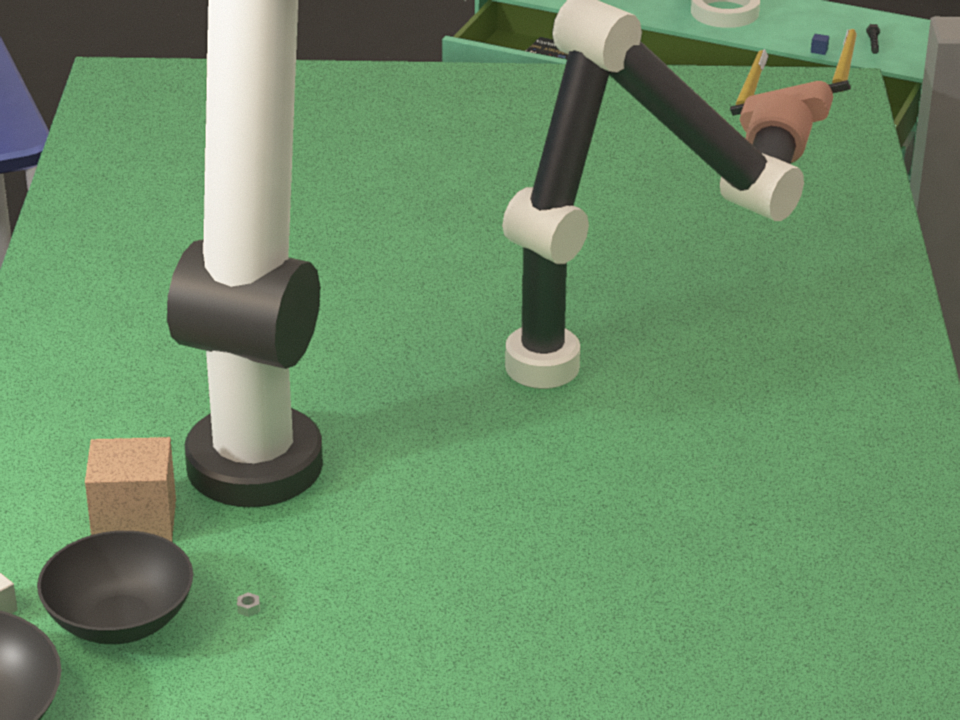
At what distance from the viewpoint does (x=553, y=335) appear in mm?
2376

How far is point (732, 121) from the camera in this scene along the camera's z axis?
286.1 cm

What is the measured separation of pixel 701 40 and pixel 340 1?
1174 millimetres

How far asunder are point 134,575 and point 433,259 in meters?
0.62

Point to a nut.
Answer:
(248, 604)

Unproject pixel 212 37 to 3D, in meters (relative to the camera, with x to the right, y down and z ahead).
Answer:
(-0.233, -0.281, 2.049)

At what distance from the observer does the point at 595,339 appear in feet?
8.10

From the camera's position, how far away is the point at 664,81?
89.88 inches

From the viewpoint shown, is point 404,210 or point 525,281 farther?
point 404,210

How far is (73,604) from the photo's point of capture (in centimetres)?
210.2

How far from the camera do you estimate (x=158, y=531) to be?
7.152 feet

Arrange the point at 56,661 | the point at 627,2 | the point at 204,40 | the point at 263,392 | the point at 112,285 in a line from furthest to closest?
the point at 204,40
the point at 627,2
the point at 112,285
the point at 263,392
the point at 56,661

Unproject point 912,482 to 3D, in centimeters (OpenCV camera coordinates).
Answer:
(41.7, 11.8, 226.9)

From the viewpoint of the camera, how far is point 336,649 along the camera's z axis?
6.784 ft

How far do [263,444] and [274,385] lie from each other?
2.53 inches

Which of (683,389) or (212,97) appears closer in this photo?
(212,97)

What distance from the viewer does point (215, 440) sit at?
7.362ft

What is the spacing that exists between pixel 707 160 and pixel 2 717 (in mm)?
880

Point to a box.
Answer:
(131, 485)
